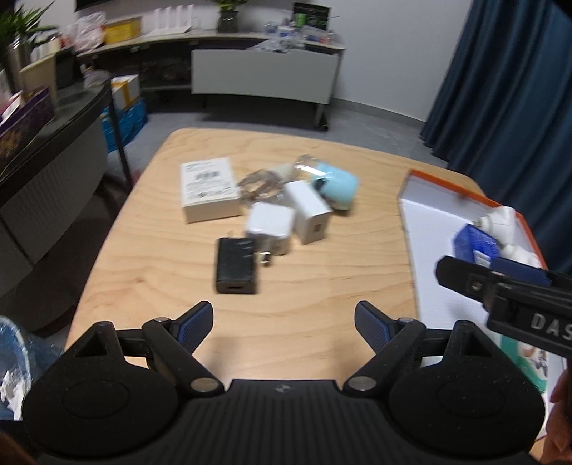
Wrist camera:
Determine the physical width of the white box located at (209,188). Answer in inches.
About 2.3 inches
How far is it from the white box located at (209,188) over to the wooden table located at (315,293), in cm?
About 14.8 centimetres
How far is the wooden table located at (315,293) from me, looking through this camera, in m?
About 0.235 metres
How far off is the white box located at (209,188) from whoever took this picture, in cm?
About 26.5 centimetres
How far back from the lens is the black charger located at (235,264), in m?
About 0.217 metres
